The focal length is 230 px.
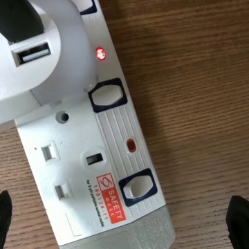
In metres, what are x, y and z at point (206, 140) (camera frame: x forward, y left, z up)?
(0.148, -0.054, -0.010)

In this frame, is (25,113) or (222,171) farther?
(222,171)

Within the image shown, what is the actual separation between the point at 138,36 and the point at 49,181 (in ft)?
0.342

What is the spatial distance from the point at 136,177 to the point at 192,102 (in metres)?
0.062

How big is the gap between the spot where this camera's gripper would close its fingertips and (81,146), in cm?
4.0

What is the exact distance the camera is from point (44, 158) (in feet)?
0.394

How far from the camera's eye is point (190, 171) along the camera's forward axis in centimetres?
14.9

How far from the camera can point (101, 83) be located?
12.1 cm

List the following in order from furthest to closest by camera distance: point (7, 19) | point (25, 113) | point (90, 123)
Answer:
1. point (90, 123)
2. point (25, 113)
3. point (7, 19)

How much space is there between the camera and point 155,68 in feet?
0.479

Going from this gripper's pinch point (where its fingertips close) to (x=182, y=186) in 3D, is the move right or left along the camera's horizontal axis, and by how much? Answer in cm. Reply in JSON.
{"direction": "right", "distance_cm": 4.0}

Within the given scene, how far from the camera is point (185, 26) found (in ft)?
0.478

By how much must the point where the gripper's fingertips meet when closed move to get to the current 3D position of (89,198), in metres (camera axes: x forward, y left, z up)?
(0.027, 0.017, -0.005)

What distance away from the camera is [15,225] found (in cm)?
14.5

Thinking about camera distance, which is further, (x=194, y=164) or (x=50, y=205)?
(x=194, y=164)

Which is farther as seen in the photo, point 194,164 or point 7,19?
point 194,164

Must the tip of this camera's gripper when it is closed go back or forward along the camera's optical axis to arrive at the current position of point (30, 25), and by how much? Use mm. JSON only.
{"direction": "back", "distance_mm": 18}

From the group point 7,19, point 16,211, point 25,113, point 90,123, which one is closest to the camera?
point 7,19

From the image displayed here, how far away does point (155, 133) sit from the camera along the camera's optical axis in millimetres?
147

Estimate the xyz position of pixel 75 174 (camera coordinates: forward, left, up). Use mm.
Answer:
(121, 26, -27)

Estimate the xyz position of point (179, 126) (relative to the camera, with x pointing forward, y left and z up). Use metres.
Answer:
(0.148, -0.036, -0.002)

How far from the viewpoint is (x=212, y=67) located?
147 millimetres

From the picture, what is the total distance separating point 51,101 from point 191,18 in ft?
0.357

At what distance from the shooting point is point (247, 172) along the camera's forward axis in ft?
0.491

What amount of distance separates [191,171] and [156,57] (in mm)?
79
